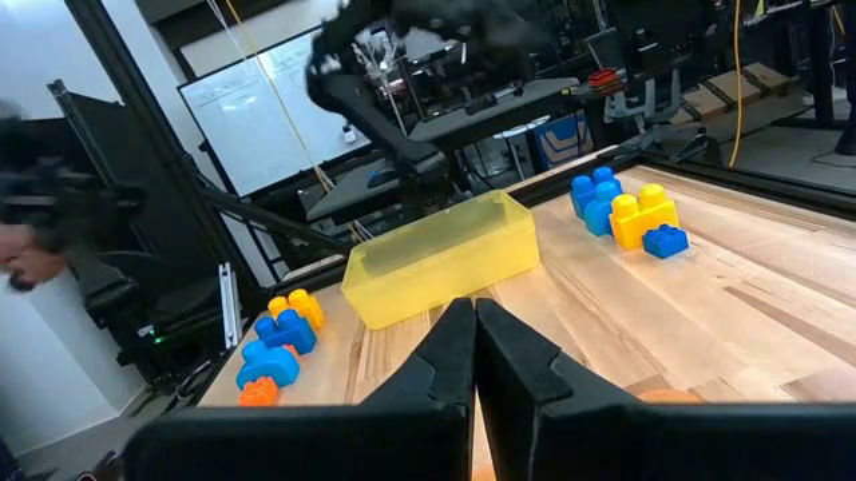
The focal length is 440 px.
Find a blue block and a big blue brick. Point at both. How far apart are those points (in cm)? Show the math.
Blue block: pixel (664, 241), depth: about 45.2 cm
Big blue brick: pixel (598, 209), depth: about 54.7 cm
Gap across the image: about 5.3 cm
Depth gap = 54.7 - 45.2 = 9.5 cm
Total distance = sqrt(gap across the image^2 + depth gap^2) = sqrt(5.3^2 + 9.5^2) = 10.9 cm
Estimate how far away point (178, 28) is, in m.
2.688
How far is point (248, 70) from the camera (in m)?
2.687
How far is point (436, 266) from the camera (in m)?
0.529
